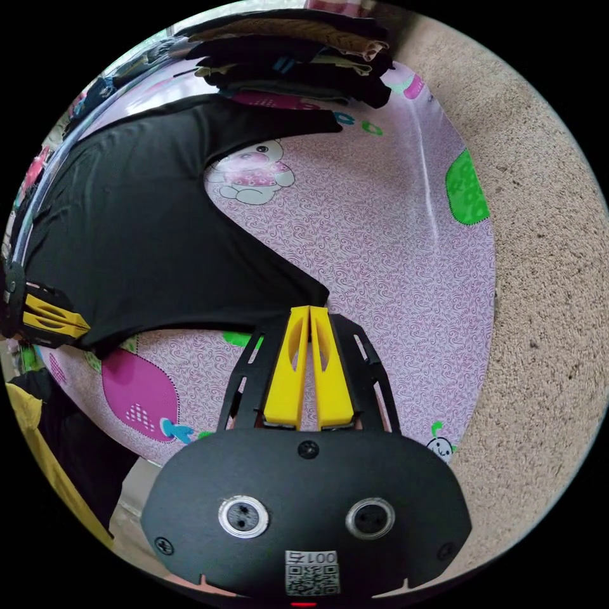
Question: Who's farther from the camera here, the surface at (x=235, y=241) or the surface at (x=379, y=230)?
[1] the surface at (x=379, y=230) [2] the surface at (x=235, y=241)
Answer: [1] the surface at (x=379, y=230)

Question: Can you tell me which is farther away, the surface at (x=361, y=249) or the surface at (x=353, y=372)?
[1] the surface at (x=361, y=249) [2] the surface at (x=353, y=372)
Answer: [1] the surface at (x=361, y=249)

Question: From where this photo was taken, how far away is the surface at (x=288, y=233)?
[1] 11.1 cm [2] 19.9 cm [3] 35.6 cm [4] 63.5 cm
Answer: [2] 19.9 cm

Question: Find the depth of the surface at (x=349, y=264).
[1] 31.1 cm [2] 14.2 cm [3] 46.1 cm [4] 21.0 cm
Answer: [4] 21.0 cm

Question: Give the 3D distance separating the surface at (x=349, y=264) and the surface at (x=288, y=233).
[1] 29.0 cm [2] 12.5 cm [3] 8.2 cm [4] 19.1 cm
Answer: [3] 8.2 cm

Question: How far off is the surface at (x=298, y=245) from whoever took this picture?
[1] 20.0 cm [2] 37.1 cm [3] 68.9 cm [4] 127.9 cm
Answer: [1] 20.0 cm

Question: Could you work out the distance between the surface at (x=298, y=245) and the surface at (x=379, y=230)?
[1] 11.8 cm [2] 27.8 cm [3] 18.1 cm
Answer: [1] 11.8 cm

